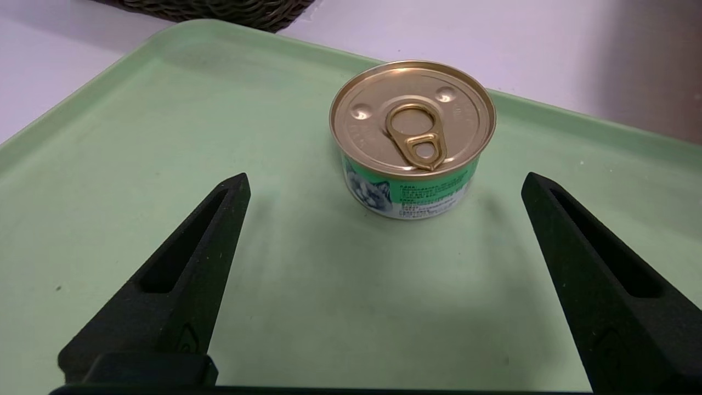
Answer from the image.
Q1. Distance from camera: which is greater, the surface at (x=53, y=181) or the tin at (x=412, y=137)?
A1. My answer is the surface at (x=53, y=181).

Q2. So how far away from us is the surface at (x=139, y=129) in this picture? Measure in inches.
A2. It's 8.1 in away.

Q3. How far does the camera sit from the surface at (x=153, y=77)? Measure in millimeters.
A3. Its depth is about 228 mm.

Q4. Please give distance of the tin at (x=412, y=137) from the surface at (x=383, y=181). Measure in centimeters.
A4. My estimate is 2.0 cm.

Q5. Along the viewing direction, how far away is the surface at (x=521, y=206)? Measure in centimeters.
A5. 16.6 cm.

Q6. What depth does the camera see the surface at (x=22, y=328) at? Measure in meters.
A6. 0.147 m from the camera.

